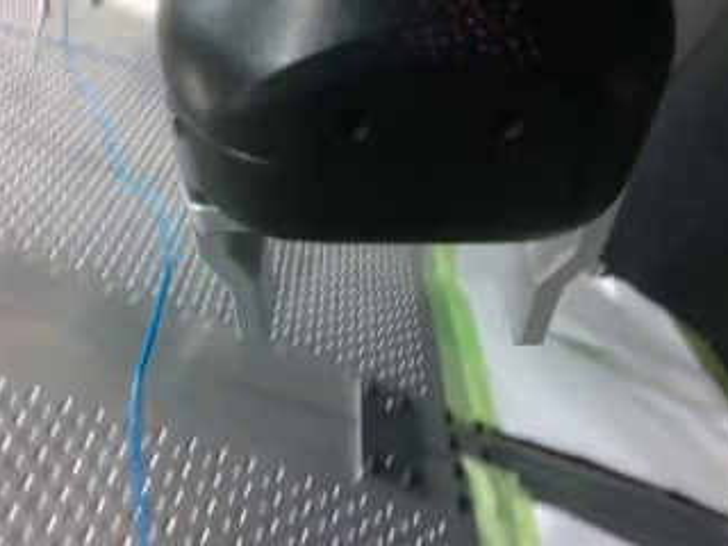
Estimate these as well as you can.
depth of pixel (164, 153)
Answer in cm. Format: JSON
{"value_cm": 73.1}
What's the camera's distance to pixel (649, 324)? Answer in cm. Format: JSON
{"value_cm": 96.7}
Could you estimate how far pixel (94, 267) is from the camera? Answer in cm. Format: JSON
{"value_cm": 53.2}
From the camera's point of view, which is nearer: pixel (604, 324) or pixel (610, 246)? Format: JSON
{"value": "pixel (604, 324)"}
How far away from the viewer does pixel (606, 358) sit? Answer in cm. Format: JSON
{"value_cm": 81.5}
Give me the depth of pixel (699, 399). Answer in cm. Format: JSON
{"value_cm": 84.1}
